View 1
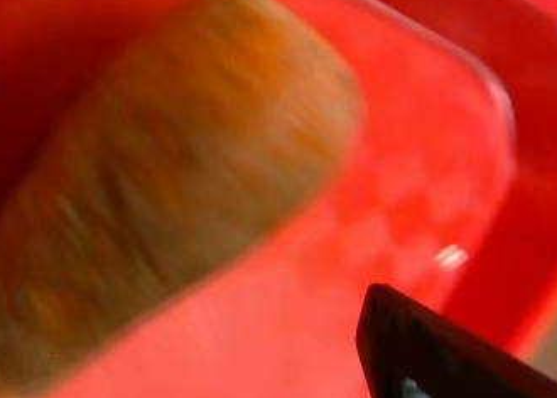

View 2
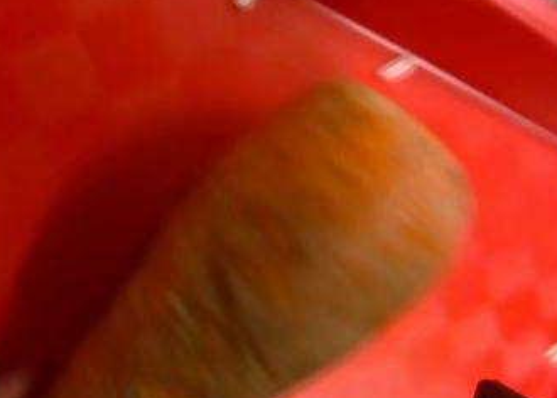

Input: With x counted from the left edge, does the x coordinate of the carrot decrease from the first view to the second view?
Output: no
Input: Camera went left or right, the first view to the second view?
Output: left
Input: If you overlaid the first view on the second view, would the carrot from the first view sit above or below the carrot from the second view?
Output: above
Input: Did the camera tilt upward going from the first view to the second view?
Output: yes
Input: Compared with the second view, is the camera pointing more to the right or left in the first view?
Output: right
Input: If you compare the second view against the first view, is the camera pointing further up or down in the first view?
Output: down
